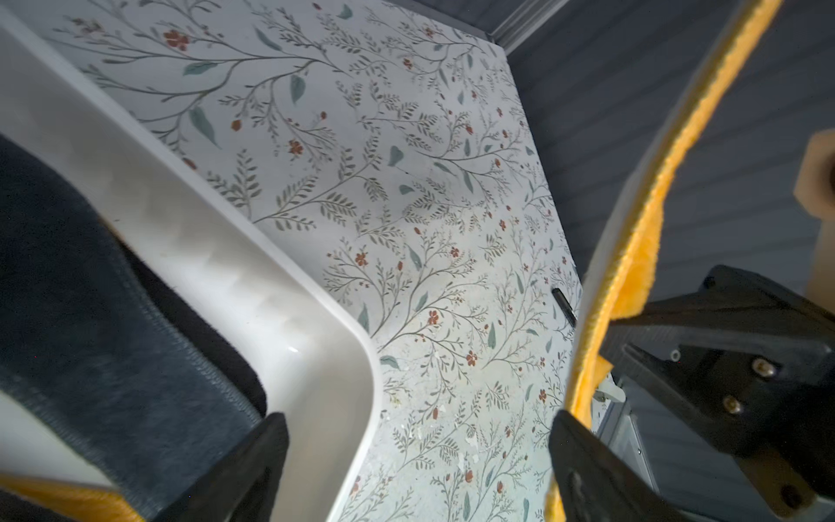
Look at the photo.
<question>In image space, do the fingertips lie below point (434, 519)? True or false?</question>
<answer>False.</answer>
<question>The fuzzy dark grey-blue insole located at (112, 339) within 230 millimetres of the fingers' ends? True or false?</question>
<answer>True.</answer>
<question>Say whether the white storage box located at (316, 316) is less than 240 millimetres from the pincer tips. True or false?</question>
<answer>True.</answer>
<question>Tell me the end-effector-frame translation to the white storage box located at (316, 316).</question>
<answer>67 millimetres left, 31 millimetres down and 96 millimetres forward.</answer>
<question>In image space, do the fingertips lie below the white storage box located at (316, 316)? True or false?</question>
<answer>True.</answer>
